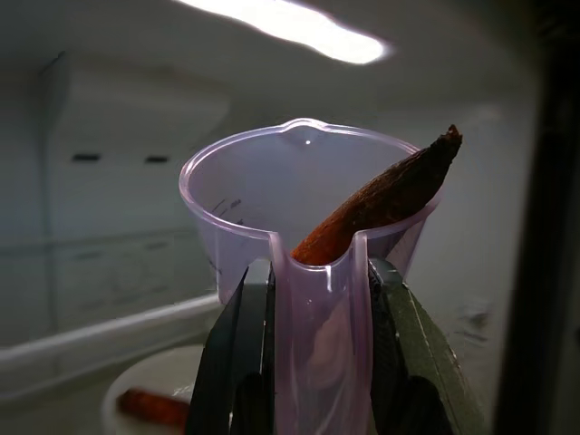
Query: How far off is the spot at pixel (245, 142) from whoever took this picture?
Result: I'd say 15.9 centimetres.
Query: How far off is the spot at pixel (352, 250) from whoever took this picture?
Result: I'd say 9.6 centimetres.
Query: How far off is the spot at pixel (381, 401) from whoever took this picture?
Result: I'd say 7.4 centimetres.
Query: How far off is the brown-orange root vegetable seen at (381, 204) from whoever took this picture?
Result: I'd say 11.1 centimetres.
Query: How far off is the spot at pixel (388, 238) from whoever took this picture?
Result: I'd say 10.6 centimetres.
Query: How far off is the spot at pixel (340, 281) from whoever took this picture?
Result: I'd say 9.4 centimetres.
